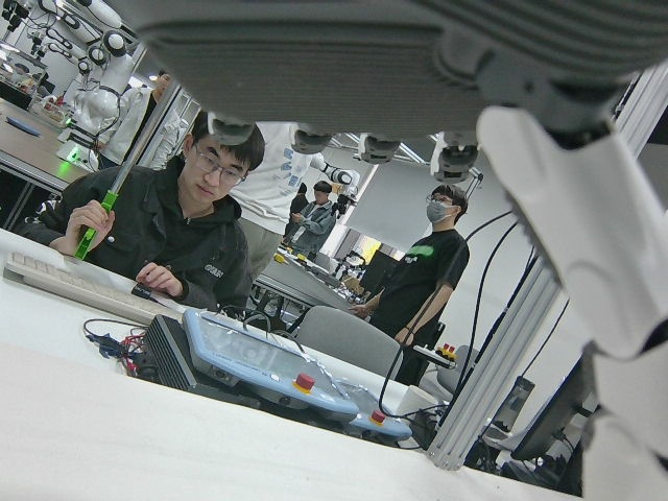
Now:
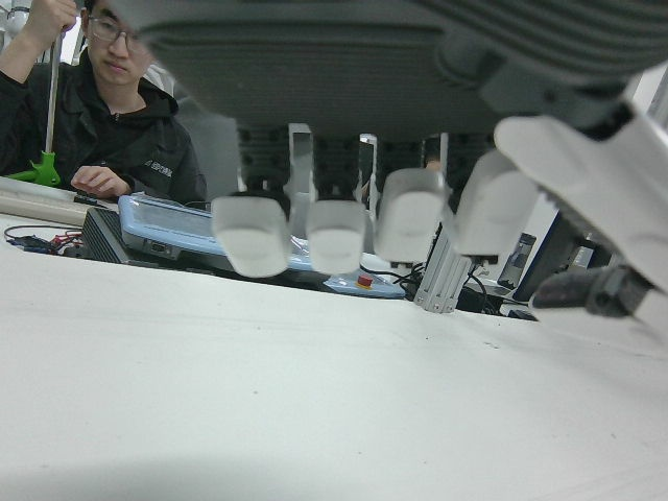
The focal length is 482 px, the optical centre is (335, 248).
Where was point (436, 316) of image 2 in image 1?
[445, 474]
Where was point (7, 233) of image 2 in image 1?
[86, 327]
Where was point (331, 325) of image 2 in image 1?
[360, 478]
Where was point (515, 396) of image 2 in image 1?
out of view
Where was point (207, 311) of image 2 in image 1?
[267, 456]
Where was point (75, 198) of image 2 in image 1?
[134, 289]
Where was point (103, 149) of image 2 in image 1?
[169, 250]
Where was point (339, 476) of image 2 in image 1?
out of view
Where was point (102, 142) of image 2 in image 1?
[167, 240]
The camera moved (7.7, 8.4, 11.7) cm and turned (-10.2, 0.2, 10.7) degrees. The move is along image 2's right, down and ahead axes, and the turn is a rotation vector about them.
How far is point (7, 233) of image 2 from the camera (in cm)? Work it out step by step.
In image 1: (86, 327)
Lens distortion: small
With the camera's turn undone = (86, 327) rotated by (10.2, -0.2, -10.7) degrees = (100, 285)
Shift in x = 100 - 7 = 93 px
Pixels from centre = 100 - 335 = -235 px
Depth = (focal length * move right - pixels from centre * move ahead) / shift = (482 * 7.7 - (-235) * 11.7) / 93 = (3711.4 - (-2749.5)) / 93 = 6460.9 / 93 = 69.5 cm
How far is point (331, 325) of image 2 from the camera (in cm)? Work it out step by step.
In image 1: (360, 478)
Lens distortion: small
With the camera's turn undone = (360, 478) rotated by (10.2, -0.2, -10.7) degrees = (389, 373)
Shift in x = 389 - 331 = 58 px
Pixels from centre = 389 - 335 = 54 px
Depth = (focal length * move right - pixels from centre * move ahead) / shift = (482 * 7.7 - 54 * 11.7) / 58 = (3711.4 - 631.8) / 58 = 3079.6 / 58 = 53.1 cm
